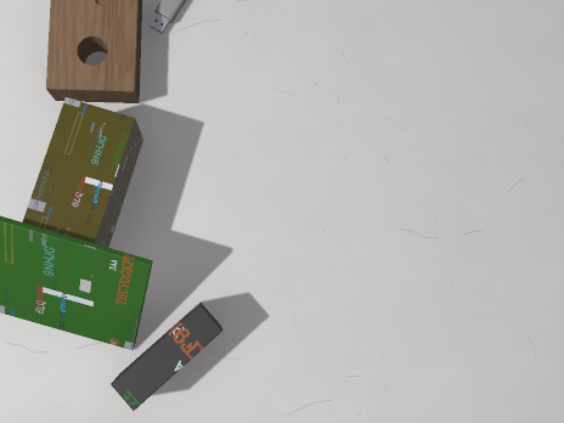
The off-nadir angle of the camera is 10°.
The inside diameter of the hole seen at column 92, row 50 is 0.9 in.
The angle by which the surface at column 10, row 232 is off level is 48°.
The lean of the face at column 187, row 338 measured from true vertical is 90°.
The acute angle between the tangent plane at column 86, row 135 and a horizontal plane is 0°.
